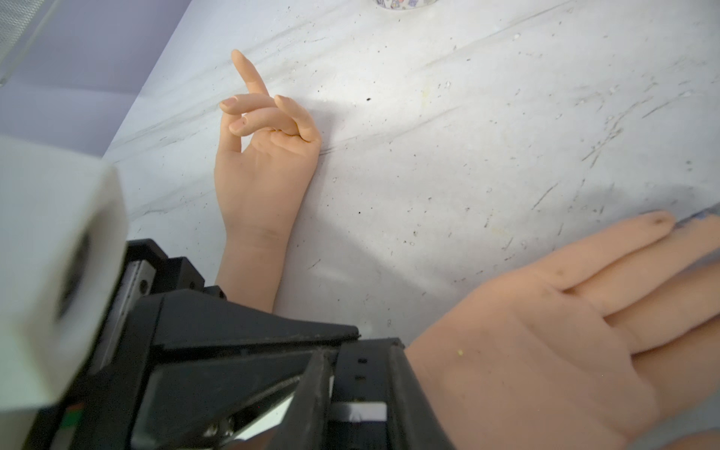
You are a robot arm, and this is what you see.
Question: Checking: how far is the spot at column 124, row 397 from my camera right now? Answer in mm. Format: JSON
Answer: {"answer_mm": 79}

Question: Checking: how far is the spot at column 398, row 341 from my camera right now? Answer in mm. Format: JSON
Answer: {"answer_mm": 103}

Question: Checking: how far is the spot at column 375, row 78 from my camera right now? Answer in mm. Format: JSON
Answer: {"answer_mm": 224}

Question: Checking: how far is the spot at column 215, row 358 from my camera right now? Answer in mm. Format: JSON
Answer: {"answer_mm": 95}

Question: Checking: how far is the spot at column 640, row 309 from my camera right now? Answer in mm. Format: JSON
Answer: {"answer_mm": 116}

